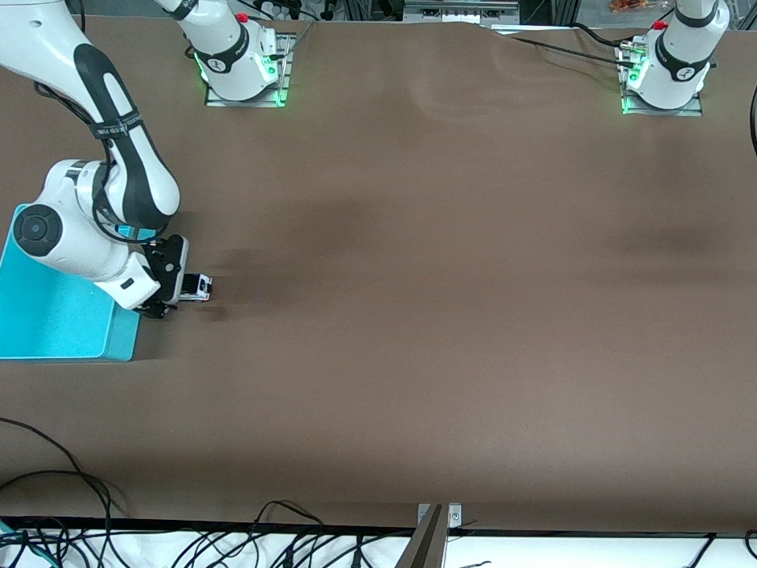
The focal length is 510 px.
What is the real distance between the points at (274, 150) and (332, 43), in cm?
33.4
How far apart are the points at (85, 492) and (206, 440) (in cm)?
23.7
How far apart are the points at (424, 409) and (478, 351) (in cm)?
16.0
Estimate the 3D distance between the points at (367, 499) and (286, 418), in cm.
22.4
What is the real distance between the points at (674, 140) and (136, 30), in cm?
137.2
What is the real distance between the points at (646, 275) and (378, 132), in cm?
69.7
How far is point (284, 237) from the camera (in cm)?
113.9
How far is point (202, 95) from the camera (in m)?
1.26
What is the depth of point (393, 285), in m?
1.10
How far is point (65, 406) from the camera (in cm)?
102.4
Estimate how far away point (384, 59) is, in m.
1.28
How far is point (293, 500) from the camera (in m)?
0.97
